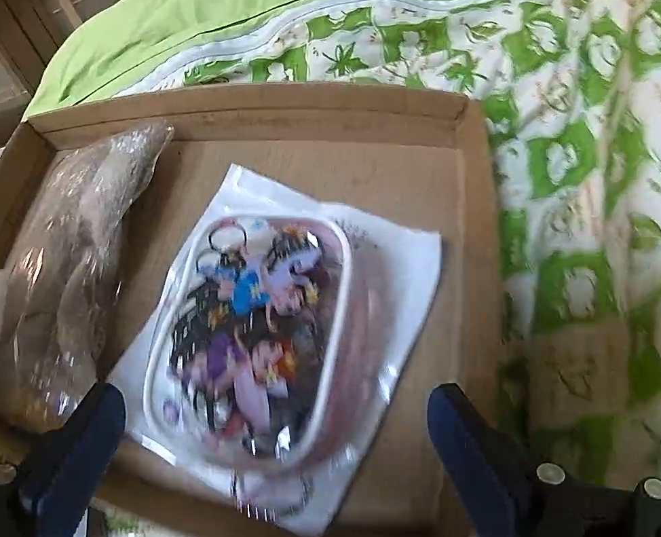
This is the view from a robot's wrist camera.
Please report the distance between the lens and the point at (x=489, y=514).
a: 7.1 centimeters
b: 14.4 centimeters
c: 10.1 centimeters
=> a
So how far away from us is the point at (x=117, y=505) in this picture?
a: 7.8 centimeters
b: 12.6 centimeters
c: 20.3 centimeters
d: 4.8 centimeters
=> b
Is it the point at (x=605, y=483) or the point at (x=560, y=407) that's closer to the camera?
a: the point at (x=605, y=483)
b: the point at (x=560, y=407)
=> a
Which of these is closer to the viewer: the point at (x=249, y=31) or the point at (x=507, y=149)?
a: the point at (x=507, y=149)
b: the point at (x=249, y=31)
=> a
